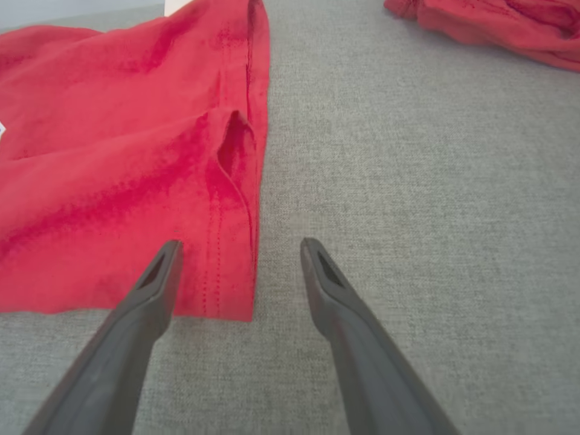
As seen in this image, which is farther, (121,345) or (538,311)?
(538,311)

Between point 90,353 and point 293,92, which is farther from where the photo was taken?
point 293,92

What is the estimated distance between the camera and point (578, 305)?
0.12 metres

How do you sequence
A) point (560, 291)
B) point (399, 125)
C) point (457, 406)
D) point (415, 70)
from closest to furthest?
point (457, 406) < point (560, 291) < point (399, 125) < point (415, 70)

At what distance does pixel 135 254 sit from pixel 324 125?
0.395ft

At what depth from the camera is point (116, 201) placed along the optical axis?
13.1 cm

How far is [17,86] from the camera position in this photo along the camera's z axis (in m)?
0.18

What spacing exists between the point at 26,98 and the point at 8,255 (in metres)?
0.12

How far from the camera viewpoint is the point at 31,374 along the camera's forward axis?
0.10 meters

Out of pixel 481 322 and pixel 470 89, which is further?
pixel 470 89

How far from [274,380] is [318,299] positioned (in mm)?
43

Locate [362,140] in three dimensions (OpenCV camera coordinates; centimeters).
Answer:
(3.8, -4.1, 16.7)

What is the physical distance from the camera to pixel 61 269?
0.12m

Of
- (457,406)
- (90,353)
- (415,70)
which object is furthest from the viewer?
(415,70)

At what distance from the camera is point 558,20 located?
20.3 cm

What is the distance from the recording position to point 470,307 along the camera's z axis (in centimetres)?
12.3

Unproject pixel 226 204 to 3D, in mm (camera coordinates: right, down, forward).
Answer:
(-29, -6, 134)

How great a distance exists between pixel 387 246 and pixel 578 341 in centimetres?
7.7

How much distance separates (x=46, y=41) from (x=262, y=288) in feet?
0.80

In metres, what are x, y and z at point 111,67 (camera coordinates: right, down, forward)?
(-0.117, -0.099, 0.188)

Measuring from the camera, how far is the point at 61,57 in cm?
18.4

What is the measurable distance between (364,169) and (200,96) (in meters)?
0.10

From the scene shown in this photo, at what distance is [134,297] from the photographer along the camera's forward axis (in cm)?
7.7
